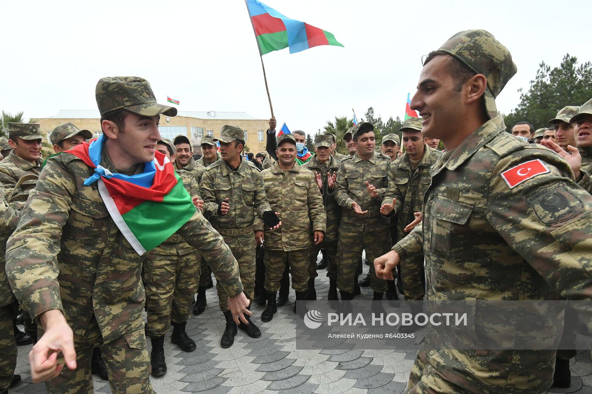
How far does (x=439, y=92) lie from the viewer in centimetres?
164

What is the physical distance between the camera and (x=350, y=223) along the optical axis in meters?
4.91

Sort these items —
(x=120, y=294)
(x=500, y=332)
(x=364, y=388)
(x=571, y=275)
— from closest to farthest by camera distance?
(x=571, y=275), (x=500, y=332), (x=120, y=294), (x=364, y=388)

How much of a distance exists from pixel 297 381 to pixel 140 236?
2.12 m

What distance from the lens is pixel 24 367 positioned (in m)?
3.82

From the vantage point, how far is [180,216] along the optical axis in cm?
231

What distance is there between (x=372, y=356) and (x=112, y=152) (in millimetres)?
3155

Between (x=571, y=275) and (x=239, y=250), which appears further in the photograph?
(x=239, y=250)

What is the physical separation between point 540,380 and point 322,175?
15.8 ft

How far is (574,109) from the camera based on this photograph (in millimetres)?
4137

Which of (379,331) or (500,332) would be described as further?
(379,331)

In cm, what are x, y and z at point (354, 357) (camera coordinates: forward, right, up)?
(364, 62, -170)

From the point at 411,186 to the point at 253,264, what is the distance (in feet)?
7.74

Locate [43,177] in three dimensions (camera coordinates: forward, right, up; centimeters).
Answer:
(194, -142, 11)

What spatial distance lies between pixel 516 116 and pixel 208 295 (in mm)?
44169

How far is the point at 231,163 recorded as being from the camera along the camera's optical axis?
4.74m

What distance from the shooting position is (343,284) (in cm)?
496

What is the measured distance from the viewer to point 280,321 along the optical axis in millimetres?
4762

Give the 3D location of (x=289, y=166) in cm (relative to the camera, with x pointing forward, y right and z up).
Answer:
(505, -10, 45)

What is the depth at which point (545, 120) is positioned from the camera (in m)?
33.5

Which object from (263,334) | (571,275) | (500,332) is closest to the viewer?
(571,275)

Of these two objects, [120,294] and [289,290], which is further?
[289,290]

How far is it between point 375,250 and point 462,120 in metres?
3.51
